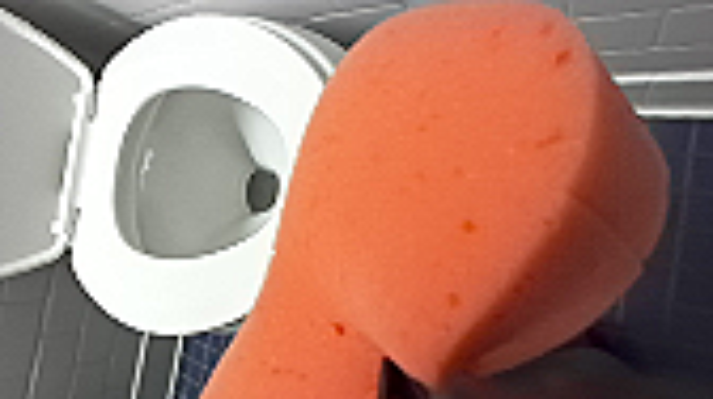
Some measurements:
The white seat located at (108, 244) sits 48.2cm from the camera.
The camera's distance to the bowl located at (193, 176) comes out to 62.1cm.
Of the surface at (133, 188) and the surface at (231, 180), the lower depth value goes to the surface at (133, 188).
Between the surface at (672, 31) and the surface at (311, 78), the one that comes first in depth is the surface at (311, 78).
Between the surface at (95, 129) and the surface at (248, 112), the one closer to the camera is the surface at (95, 129).
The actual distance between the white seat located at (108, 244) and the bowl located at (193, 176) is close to 17.9cm.
